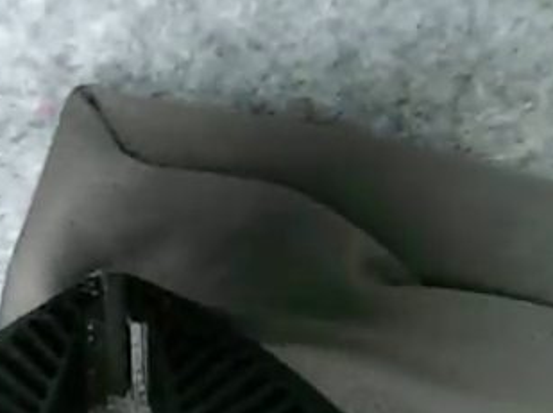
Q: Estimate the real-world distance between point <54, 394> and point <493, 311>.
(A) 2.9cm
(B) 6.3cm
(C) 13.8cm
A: (B) 6.3cm
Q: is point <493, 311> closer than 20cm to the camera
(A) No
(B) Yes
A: (B) Yes
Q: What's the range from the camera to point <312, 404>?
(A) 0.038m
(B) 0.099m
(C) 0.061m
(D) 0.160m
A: (B) 0.099m
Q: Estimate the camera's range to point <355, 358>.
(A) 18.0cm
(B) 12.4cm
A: (B) 12.4cm
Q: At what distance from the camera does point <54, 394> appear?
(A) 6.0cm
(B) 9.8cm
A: (B) 9.8cm
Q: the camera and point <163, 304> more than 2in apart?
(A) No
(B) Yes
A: (B) Yes
